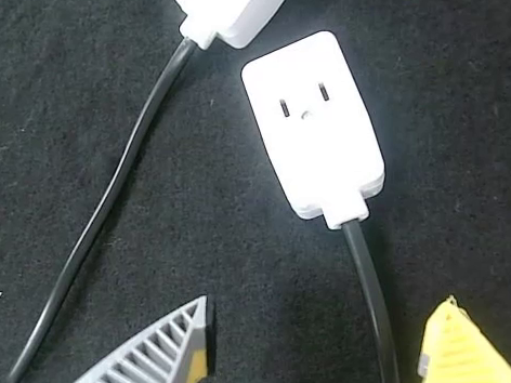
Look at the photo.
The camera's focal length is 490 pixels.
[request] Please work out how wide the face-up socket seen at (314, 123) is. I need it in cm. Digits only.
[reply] 3.0
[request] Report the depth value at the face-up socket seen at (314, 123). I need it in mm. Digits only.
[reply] 143
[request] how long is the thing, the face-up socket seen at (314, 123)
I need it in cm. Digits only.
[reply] 5.7
